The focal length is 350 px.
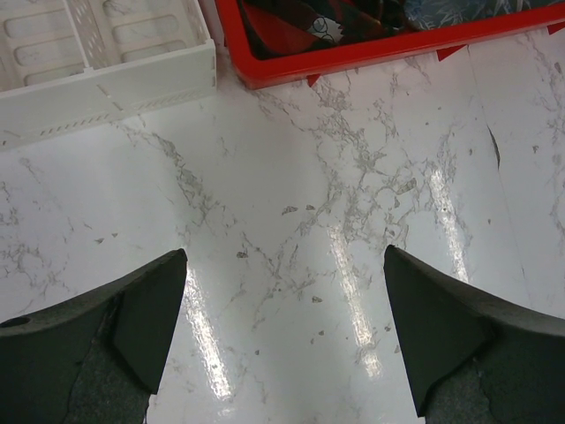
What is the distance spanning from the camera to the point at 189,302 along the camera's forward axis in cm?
31.7

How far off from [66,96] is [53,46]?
0.330 ft

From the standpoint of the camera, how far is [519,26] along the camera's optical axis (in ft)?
0.98

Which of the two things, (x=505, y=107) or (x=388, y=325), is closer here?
(x=388, y=325)

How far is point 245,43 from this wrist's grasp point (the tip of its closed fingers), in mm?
176

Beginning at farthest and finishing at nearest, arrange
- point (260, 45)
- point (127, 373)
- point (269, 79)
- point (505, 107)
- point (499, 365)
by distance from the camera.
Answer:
point (505, 107), point (260, 45), point (269, 79), point (127, 373), point (499, 365)

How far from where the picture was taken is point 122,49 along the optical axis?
11.90 inches

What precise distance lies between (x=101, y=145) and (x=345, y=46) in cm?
22.3

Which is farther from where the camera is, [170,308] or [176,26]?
[176,26]

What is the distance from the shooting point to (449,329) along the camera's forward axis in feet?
0.29

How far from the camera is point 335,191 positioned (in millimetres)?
345

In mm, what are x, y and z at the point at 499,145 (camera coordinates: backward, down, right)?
(-382, -76, 235)

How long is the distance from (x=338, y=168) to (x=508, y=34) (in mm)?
197

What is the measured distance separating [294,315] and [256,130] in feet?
0.60

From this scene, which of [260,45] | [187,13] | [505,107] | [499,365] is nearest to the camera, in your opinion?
[499,365]

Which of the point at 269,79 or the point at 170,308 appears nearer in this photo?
the point at 170,308

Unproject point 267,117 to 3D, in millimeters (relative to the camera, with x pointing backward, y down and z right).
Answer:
(-332, -91, -20)

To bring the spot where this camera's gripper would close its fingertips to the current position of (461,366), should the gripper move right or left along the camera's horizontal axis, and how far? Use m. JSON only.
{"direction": "right", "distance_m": 0.044}

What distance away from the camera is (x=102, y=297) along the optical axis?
92mm

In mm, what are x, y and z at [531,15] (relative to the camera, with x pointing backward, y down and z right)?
(-299, -172, 212)

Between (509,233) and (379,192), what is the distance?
0.538 feet

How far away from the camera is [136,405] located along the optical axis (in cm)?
10.0

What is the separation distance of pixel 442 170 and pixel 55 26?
0.39m

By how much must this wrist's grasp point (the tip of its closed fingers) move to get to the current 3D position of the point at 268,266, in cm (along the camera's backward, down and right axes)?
(-18.2, 3.2, -1.6)

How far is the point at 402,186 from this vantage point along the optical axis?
35.9cm

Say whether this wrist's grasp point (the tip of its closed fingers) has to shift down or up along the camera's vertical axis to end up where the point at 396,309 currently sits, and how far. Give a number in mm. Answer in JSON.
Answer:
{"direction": "down", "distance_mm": 18}

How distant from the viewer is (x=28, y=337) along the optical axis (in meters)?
0.06
